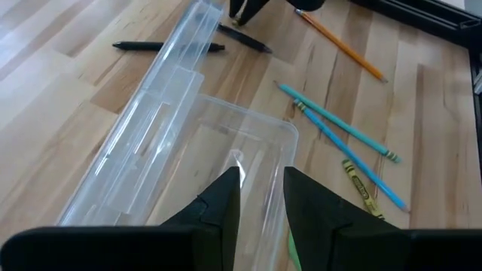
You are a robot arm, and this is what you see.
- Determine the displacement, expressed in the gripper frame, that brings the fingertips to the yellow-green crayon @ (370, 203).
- 13.3 centimeters right, 10.7 centimeters down, 13.5 centimeters forward
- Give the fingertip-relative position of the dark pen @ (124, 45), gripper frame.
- 16.5 centimeters left, 6.0 centimeters up, 24.1 centimeters forward
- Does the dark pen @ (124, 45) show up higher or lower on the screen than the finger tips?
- higher
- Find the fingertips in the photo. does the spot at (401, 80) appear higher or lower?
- higher
